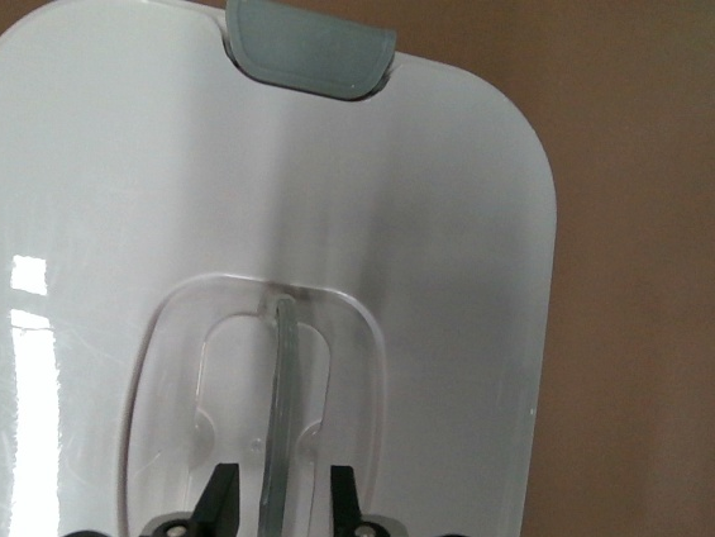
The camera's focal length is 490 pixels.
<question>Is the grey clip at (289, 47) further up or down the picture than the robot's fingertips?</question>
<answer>Up.</answer>
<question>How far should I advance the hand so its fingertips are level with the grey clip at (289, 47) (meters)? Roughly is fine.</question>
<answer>0.04 meters forward.</answer>
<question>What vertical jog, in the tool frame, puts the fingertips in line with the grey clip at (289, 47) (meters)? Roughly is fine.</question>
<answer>0.16 meters up.</answer>
